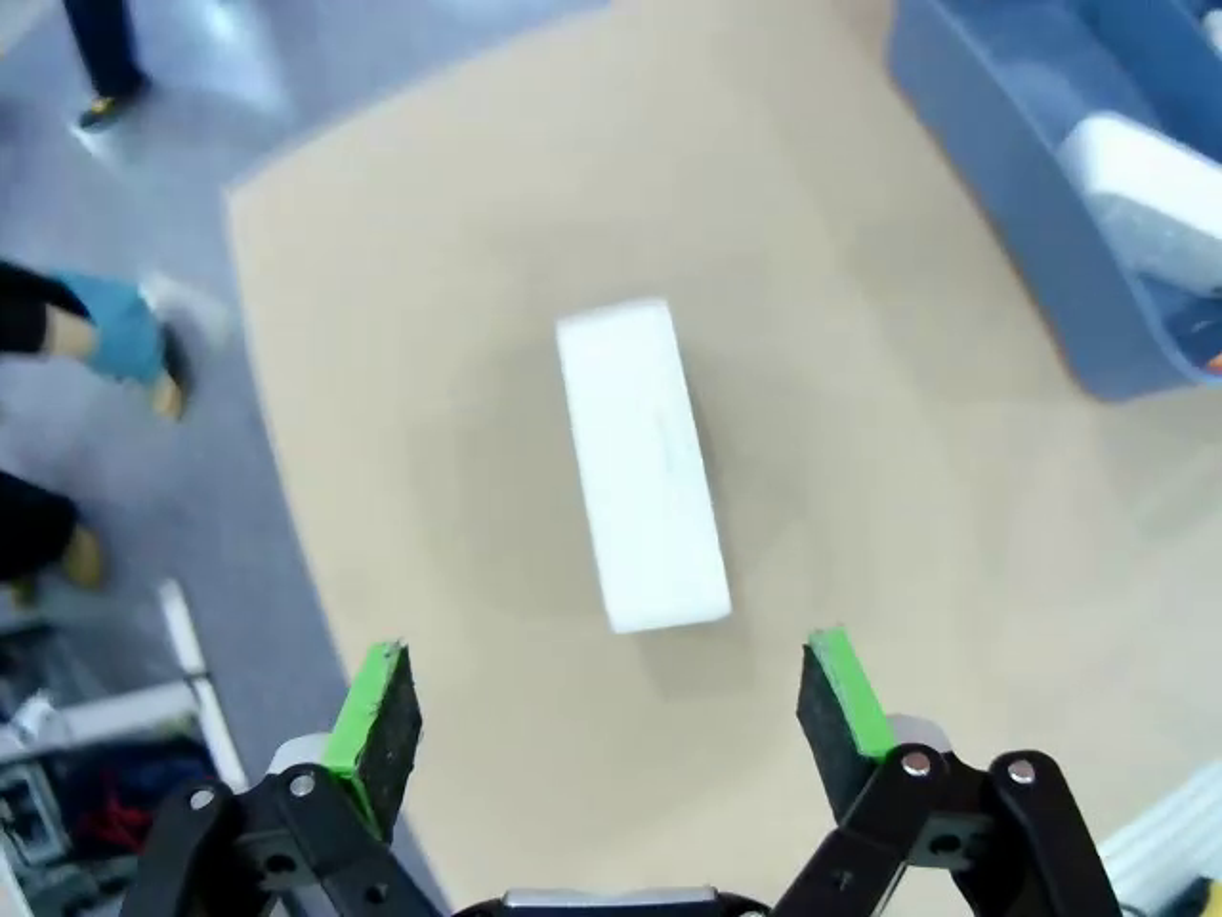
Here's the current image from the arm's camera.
Query: What depth does the camera see the white block at 659,562 at in centimeters? A rough figure will do.
Result: 26 centimeters
Query: Give the true size of the white block at 659,562 along its longest axis. Report lengths in centimeters. A rough figure will do.
Result: 13 centimeters
Query: Determine whether the white block at 659,562 is narrower than 2 centimeters.
Result: Nope
